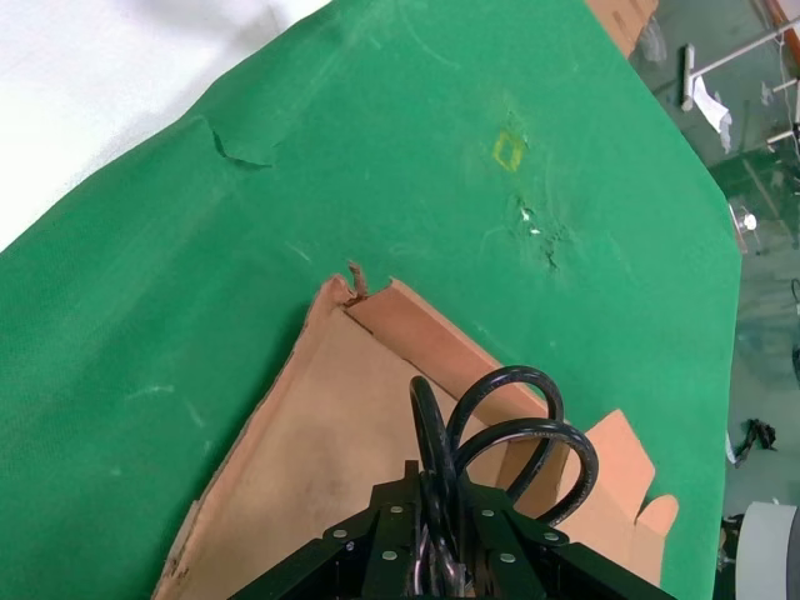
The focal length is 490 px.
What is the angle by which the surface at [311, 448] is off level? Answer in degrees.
1°
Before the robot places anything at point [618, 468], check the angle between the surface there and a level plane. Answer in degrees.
25°
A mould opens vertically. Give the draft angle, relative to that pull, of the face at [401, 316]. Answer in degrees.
9°
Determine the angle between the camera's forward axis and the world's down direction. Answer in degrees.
37°
